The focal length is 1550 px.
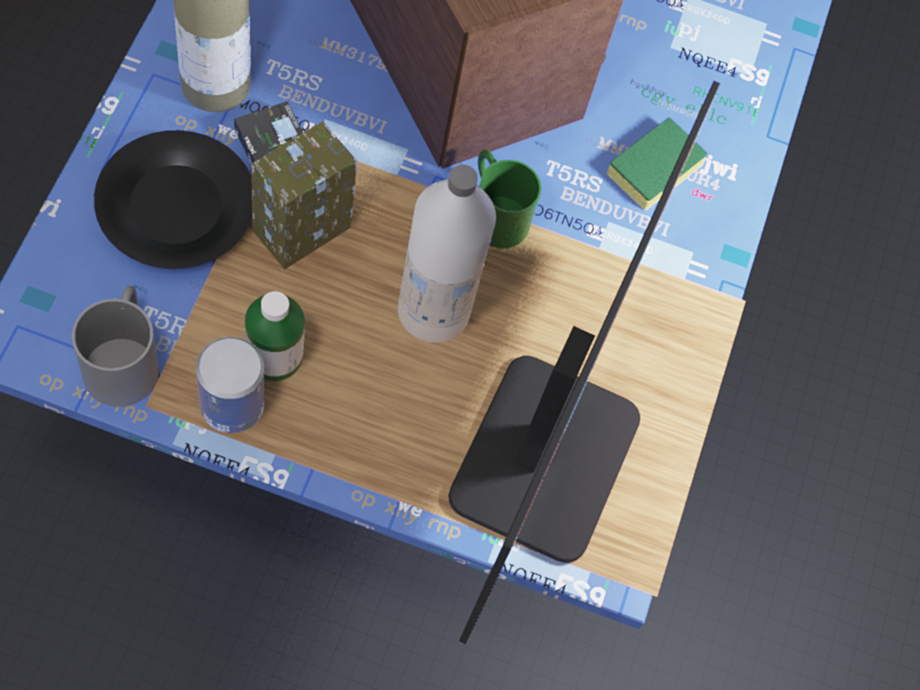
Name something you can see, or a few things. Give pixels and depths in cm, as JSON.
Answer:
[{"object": "bottle", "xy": [277, 333], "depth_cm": 171.6}]

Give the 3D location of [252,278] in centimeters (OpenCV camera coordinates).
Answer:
(-25.0, -8.0, 186.2)

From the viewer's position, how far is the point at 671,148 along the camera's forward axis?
1974 millimetres

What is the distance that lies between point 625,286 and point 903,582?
1398mm

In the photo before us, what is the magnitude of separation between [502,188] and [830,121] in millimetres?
1279

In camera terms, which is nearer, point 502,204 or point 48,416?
point 502,204

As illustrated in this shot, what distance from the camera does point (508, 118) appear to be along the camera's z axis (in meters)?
1.916

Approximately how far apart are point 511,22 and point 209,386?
0.522m

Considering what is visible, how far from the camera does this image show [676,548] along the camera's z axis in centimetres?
259.0

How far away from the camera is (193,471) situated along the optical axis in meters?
2.551

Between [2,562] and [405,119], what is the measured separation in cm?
102.5

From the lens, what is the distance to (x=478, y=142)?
1.937 meters

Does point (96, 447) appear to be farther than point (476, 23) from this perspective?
Yes

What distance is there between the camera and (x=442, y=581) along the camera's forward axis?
2520 millimetres

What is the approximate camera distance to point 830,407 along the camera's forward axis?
273.3 centimetres

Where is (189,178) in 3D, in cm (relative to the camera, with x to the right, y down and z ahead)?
(-33.3, -20.5, 190.5)

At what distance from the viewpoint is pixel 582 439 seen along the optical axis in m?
1.811
